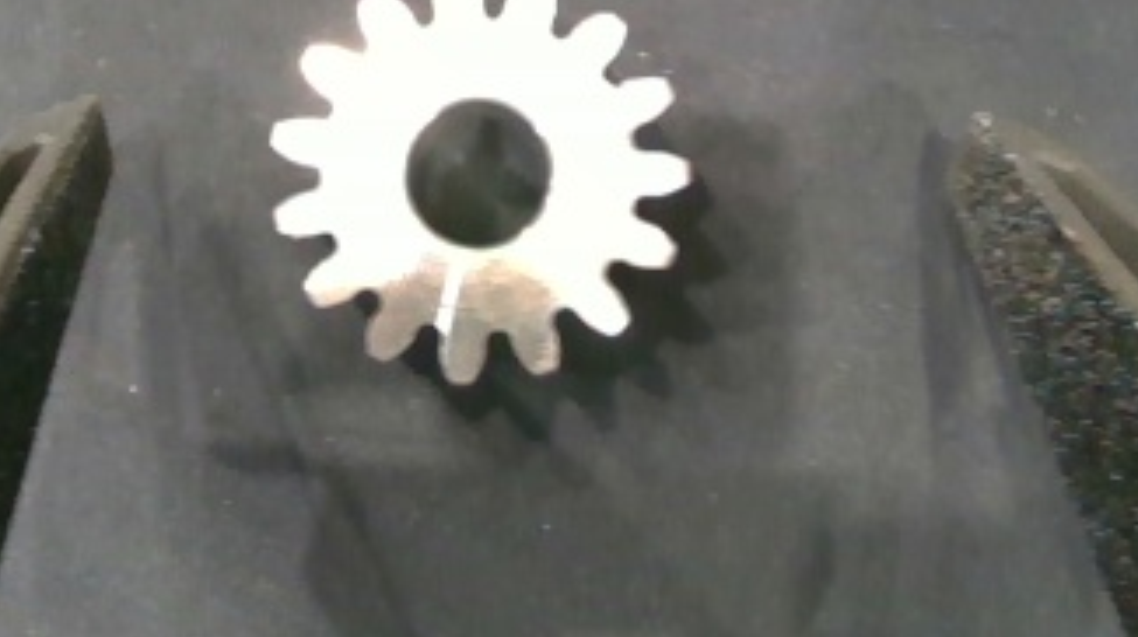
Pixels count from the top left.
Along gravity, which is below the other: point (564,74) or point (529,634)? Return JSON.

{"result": "point (529,634)"}

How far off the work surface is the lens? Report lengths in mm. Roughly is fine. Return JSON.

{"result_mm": 141}

